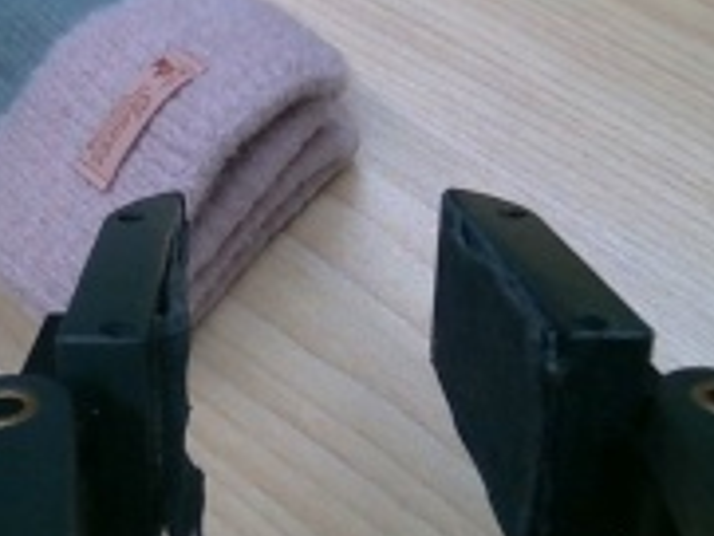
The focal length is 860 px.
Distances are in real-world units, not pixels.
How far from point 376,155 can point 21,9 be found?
0.097 metres

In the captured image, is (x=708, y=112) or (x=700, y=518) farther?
(x=708, y=112)

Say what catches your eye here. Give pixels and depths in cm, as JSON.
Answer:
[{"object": "glove", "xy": [57, 65], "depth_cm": 17.1}]

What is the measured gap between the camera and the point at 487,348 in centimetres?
9.0

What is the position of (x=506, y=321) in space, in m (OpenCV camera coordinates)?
(0.014, 0.005, 0.084)

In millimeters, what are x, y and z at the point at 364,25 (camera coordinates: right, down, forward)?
(2, -62, 217)

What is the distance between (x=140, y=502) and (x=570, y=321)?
1.58 inches

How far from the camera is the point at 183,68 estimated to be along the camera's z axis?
0.165m

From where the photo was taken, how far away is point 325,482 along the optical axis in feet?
0.574

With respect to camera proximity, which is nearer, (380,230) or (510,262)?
(510,262)

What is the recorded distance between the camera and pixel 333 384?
18.3 cm

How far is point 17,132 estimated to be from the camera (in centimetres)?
16.7

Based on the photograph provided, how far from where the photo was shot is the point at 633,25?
0.217 metres

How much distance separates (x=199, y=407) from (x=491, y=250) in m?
0.106

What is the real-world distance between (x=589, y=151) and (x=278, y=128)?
0.075m

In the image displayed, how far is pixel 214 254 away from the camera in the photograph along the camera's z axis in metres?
0.175

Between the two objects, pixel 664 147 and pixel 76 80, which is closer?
pixel 76 80

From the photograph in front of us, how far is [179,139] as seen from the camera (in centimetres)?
15.9
